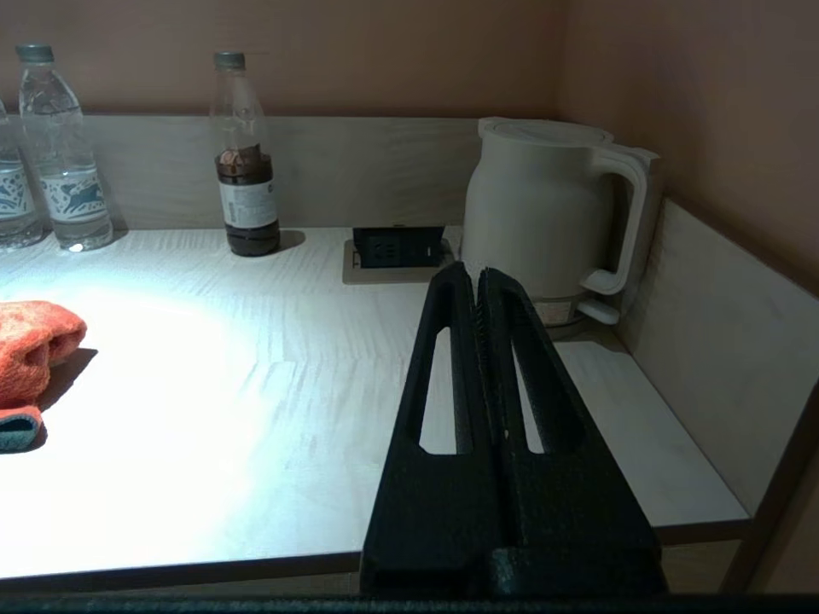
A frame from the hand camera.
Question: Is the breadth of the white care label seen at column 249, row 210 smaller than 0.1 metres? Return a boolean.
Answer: true

